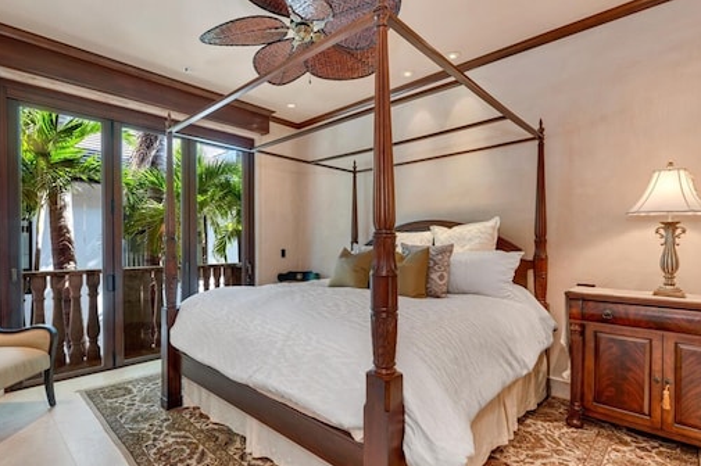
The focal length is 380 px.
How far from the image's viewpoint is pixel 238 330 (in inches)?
79.6

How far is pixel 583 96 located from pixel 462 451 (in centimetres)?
271

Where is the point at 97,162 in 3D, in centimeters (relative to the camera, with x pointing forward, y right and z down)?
(345, -237, -65)

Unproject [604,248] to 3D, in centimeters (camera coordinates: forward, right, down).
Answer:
(280, 177, 12)

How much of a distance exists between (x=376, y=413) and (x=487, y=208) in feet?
8.11

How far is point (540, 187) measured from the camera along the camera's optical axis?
2.97 meters

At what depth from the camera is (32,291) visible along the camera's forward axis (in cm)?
306

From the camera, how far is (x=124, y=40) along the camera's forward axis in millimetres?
2991

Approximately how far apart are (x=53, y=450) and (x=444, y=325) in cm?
228

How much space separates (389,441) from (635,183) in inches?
97.9

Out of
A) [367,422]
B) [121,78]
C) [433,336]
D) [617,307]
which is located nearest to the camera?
[367,422]

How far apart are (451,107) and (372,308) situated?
2853mm

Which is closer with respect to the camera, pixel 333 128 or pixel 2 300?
pixel 2 300

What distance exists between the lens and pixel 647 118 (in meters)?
2.68

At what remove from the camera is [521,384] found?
2457 mm

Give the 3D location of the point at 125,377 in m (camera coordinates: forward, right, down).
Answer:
(3.16, -1.98, 1.27)

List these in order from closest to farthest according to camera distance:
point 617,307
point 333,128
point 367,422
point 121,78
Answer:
point 367,422, point 617,307, point 121,78, point 333,128

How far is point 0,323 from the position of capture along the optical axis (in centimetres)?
279

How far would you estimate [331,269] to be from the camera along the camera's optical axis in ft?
15.7

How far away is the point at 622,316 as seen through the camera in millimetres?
2304

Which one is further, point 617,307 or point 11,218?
point 11,218

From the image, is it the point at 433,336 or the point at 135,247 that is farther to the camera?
the point at 135,247

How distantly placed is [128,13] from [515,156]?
3.08 m
